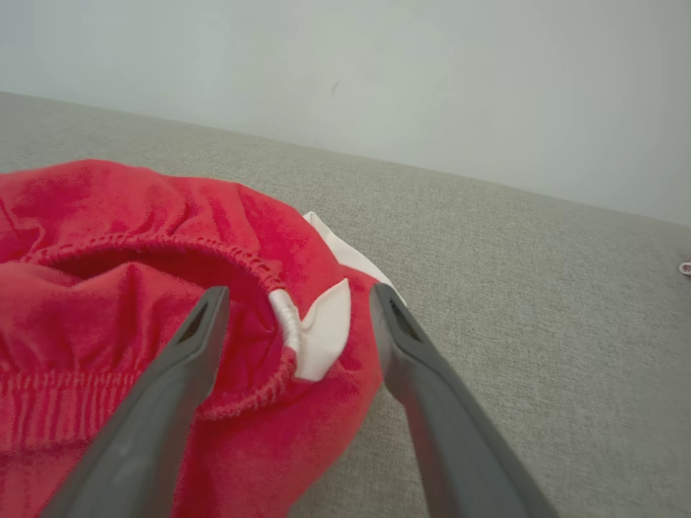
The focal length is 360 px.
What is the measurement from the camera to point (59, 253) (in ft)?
0.35

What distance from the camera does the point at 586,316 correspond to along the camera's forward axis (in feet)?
0.65

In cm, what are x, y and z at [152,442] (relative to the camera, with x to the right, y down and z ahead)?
(-3.5, 3.3, 5.8)

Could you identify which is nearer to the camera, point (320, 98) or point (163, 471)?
point (163, 471)

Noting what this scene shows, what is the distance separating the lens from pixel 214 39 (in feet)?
1.47

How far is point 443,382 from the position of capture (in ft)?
0.25

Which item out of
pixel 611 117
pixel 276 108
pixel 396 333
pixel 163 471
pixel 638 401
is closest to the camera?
pixel 163 471

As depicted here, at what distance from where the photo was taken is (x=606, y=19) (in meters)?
0.37

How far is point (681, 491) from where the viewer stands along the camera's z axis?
0.14 meters

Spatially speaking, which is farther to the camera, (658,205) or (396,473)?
(658,205)

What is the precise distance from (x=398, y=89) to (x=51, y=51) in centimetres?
51.8

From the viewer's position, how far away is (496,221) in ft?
0.86

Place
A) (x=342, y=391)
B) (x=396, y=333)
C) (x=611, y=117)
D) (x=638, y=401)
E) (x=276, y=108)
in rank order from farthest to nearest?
(x=276, y=108) > (x=611, y=117) > (x=638, y=401) > (x=342, y=391) > (x=396, y=333)

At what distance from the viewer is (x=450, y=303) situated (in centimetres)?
19.1

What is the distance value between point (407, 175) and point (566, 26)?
0.24 m

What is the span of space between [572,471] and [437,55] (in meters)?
0.42

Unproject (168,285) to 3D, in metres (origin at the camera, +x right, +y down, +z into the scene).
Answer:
(-0.059, 0.009, 0.111)

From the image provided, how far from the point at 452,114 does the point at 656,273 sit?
0.29 m

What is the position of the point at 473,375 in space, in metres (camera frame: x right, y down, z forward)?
(0.057, 0.052, 0.161)

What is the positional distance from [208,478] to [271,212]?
0.11 meters

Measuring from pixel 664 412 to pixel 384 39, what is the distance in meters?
0.42

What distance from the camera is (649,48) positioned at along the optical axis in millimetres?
374
